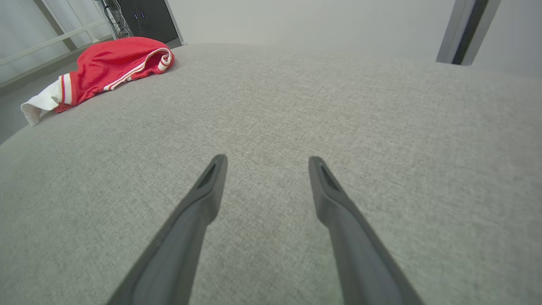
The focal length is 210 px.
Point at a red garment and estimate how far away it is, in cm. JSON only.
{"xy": [117, 62], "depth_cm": 35.7}
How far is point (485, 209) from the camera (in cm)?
10.6
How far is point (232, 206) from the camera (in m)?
0.134
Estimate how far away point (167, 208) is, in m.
0.142
